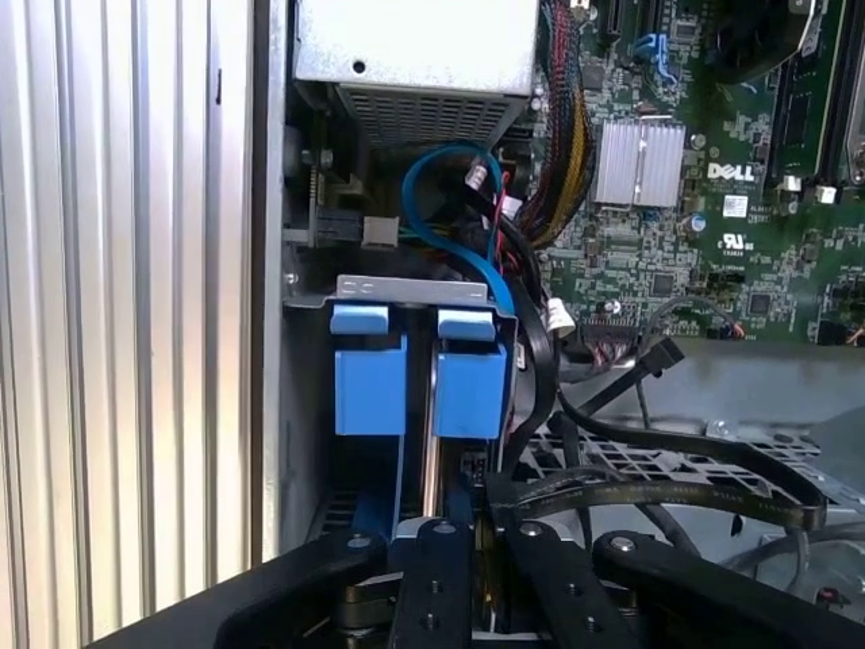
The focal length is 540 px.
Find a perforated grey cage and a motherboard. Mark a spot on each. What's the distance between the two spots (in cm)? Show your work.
Perforated grey cage: pixel (410, 68), depth ≈ 13.8 cm
Motherboard: pixel (752, 229), depth ≈ 29.4 cm
Gap across the image ≈ 18.3 cm
Depth gap = 29.4 - 13.8 = 15.6 cm
Straight-line distance = sqrt(gap across the image^2 + depth gap^2) = sqrt(18.3^2 + 15.6^2) = 24.0 cm
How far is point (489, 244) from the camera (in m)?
0.21
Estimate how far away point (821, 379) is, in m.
0.32
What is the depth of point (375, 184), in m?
0.23
